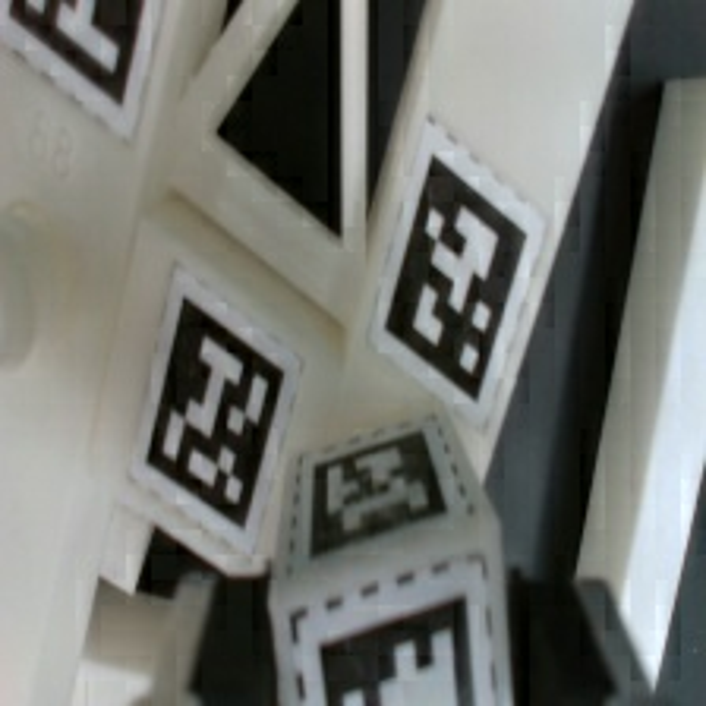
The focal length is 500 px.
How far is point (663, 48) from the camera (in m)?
0.185
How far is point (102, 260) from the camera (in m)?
0.094
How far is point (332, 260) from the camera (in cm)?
10.2
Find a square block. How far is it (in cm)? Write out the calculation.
Position in the image: (389, 581)
Edges: (276, 571), (499, 557)
Size in pixels = √((499 − 276)² + (571 − 557)²) = 223 px
True size ≈ 2.8 cm
Distance = focal length × true size ÷ size in pixels = 500 × 2.8 ÷ 223 = 6.3 cm
